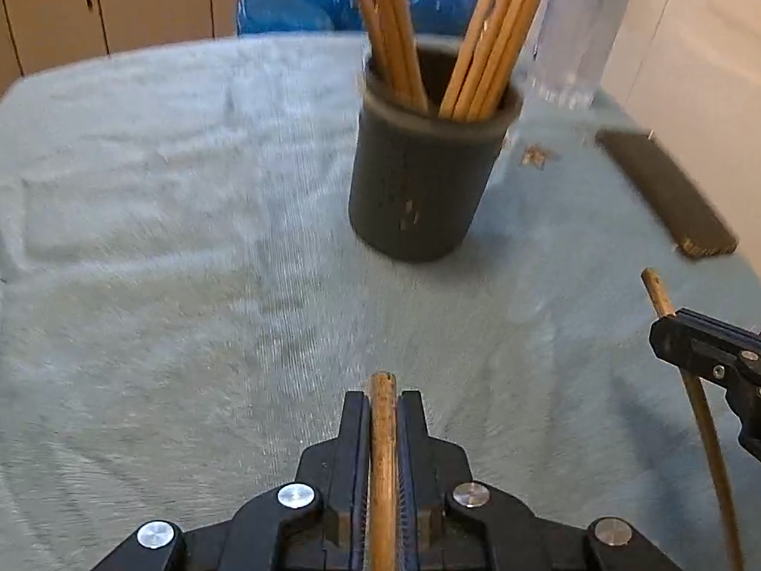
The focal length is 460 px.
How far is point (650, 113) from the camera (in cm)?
53.5
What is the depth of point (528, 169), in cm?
33.7
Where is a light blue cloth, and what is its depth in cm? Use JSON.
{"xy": [136, 303], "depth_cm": 21.9}
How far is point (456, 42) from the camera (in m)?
0.48
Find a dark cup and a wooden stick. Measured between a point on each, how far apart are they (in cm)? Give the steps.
Dark cup: pixel (421, 168), depth: about 20.9 cm
Wooden stick: pixel (660, 310), depth: about 17.1 cm
Difference across the image: about 12.1 cm
Depth difference = 20.9 - 17.1 = 3.8 cm
Total distance = sqrt(difference across the image^2 + depth difference^2) = sqrt(12.1^2 + 3.8^2) = 12.7 cm
